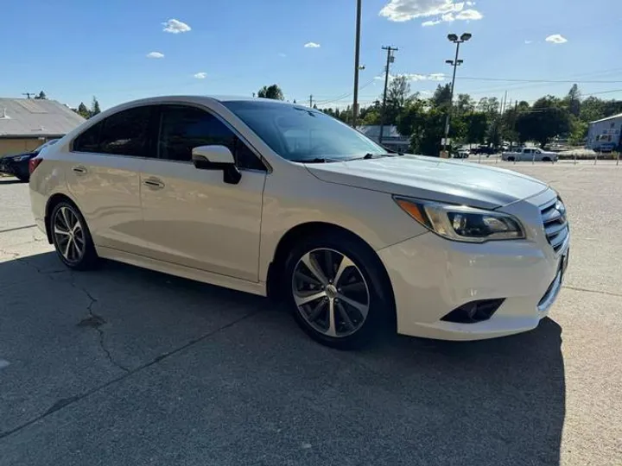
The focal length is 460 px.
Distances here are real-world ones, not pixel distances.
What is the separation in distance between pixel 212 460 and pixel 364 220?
1520mm

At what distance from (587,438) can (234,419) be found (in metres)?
1.75

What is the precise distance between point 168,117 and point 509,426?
3.40 m

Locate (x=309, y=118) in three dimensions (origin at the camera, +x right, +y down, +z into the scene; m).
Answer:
(-0.01, -1.03, 4.10)

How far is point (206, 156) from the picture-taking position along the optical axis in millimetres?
3178

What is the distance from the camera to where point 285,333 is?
3.40 m

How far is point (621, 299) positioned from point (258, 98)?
3683mm

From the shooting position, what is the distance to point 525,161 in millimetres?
51875

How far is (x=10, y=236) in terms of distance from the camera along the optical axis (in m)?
6.65

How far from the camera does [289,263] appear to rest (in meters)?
3.18

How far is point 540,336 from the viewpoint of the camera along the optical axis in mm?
3311

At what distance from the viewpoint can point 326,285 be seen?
3.06m

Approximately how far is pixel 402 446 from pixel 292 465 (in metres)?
0.53

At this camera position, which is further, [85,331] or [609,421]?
[85,331]

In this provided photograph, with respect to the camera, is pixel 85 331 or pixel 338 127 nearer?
pixel 85 331

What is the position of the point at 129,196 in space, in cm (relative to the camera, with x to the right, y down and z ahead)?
(-161, -33, 406)

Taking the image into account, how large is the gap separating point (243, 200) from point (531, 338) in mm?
2298

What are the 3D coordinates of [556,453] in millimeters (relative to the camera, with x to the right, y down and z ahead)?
(1142, 1025, 2127)

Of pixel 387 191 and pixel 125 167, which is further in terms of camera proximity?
pixel 125 167

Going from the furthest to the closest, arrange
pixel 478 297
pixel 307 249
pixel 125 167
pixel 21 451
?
1. pixel 125 167
2. pixel 307 249
3. pixel 478 297
4. pixel 21 451

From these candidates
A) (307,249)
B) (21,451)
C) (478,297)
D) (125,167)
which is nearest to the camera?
(21,451)

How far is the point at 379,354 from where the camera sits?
10.1ft

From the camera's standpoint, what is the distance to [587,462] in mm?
2066
